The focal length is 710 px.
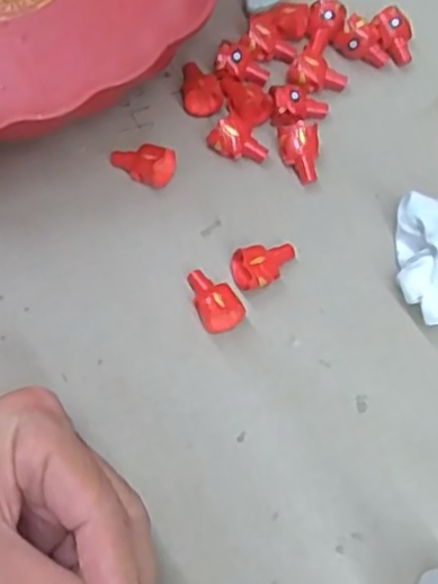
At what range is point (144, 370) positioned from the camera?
27.7cm

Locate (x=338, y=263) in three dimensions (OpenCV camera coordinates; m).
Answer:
(0.049, -0.012, 0.296)

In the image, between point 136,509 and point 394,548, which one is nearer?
point 136,509

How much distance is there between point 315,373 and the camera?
0.283m

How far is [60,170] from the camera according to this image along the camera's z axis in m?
0.304

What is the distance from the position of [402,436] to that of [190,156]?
0.142 meters

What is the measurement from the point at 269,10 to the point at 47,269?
15.6 cm

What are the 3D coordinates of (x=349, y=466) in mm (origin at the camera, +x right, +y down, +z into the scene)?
(47, 63, 271)

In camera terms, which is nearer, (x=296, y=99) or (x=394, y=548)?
(x=394, y=548)

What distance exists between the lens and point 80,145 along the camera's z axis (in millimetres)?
309

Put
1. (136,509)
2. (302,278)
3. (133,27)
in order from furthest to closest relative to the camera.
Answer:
(133,27) → (302,278) → (136,509)

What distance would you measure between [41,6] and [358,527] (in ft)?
0.862

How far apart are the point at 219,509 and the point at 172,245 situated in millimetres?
103

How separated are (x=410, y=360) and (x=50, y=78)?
19.8cm

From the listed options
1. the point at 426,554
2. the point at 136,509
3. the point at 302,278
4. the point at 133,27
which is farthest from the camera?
the point at 133,27

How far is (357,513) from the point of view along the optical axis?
267 millimetres

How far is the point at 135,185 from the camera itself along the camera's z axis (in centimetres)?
30.5

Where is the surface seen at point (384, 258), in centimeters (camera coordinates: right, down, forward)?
(6.7, -1.4, 29.7)

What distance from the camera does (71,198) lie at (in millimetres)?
302

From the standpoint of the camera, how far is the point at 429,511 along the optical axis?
0.269m

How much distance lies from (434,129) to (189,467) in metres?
0.181

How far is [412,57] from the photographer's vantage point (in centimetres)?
32.7

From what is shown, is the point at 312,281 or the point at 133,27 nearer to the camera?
the point at 312,281
